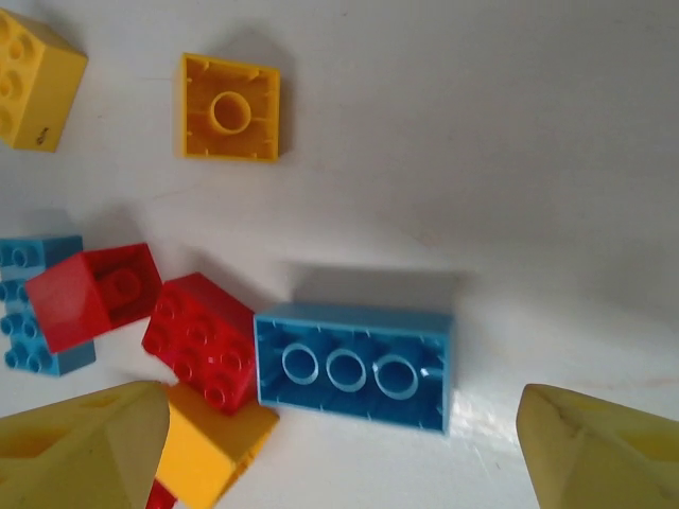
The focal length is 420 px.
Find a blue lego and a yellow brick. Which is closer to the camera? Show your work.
Blue lego: at (368, 363), depth ≈ 12.8 cm
Yellow brick: at (40, 68), depth ≈ 16.6 cm
Compare the depths: 12.8 < 16.6
Answer: blue lego
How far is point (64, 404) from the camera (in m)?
0.078
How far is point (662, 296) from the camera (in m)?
0.117
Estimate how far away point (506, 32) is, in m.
0.121
